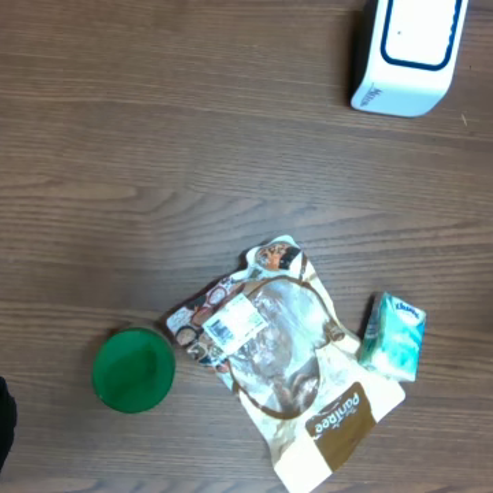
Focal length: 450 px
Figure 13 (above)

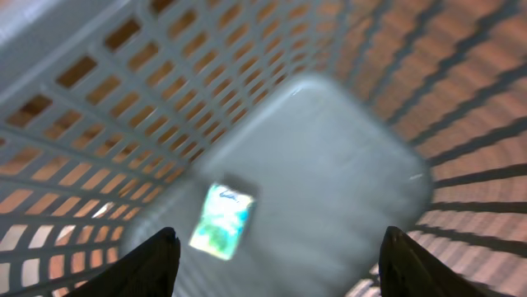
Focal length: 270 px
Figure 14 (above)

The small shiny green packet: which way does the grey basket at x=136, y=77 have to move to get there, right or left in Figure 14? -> right
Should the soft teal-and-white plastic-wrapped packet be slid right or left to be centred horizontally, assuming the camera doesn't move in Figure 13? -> left
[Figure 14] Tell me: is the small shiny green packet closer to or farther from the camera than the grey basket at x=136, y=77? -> farther
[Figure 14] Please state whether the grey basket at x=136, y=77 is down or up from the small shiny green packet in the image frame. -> up
